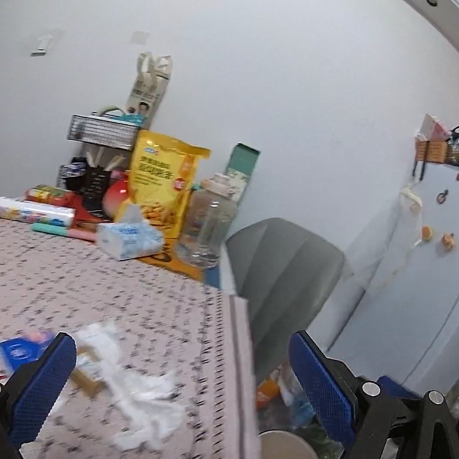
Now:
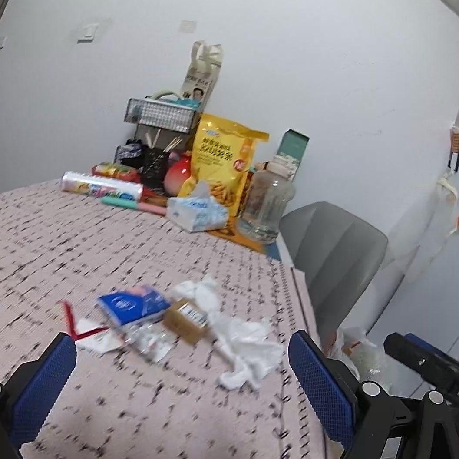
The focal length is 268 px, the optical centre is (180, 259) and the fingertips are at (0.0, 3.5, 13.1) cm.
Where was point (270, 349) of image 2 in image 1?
[169, 410]
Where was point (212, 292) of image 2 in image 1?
[113, 340]
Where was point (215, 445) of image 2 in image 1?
out of view
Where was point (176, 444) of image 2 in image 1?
out of view
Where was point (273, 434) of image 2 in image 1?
out of view
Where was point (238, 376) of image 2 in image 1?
[137, 434]
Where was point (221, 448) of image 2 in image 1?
out of view
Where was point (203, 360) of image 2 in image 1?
[101, 415]
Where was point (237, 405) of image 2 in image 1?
out of view
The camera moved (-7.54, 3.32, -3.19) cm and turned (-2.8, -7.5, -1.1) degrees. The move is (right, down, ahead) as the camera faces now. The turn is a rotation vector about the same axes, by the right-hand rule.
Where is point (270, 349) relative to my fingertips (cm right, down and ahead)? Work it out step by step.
In image 1: (169, 410)
Lens distortion: too large to triangulate
Depth by eye: about 26.1 cm
Right of the camera: about 9.5 cm
Down from the camera: about 9.5 cm
From the fingertips = (right, down, depth) - fingertips = (9.5, 9.5, 26.1) - (0.0, 3.5, 13.1) = (9.5, 6.0, 13.0) cm
Between the fingers? no
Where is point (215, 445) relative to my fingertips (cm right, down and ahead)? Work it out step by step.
In image 1: out of view, so can't triangulate
Depth by eye: about 18.4 cm
Right of the camera: about 3.0 cm
Down from the camera: about 15.6 cm
From the fingertips = (right, down, depth) - fingertips = (3.0, 15.6, 18.4) - (0.0, 3.5, 13.1) = (3.0, 12.1, 5.3) cm
Between the fingers? no
